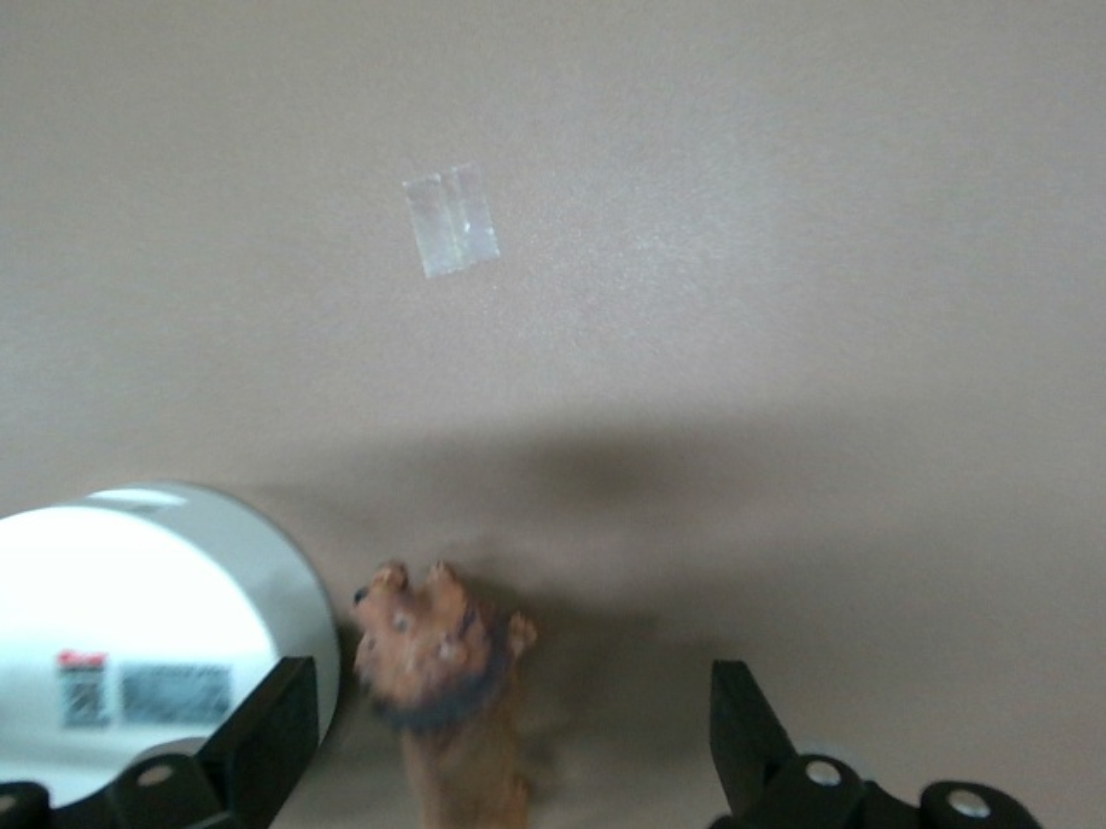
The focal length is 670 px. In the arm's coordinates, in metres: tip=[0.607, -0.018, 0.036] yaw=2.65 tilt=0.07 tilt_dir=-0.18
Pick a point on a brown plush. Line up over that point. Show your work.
Brown plush: pixel (439, 651)
Going straight down, the gripper lands at: (516, 675)
Gap right in the picture ≈ -0.013 m
Gap up in the picture ≈ 0.016 m
Picture right, in the arm's axes = (cos(yaw), sin(yaw)) = (cos(2.65), sin(2.65)) = (-0.882, 0.472)
Picture up, in the arm's axes = (-sin(yaw), cos(yaw)) = (-0.472, -0.882)
Move = gap right * picture right + gap up * picture up = -0.013 * (-0.882, 0.472) + 0.016 * (-0.472, -0.882) = (0.004, -0.020) m
Goal = tip + move = (0.607, -0.018) + (0.004, -0.020) = (0.611, -0.038) m
Distance to move = sqrt(0.004^2 + (-0.020)^2) = 0.02040 m
Already lined up (within 0.02 m)? 0.02040 >= 0.02, so no
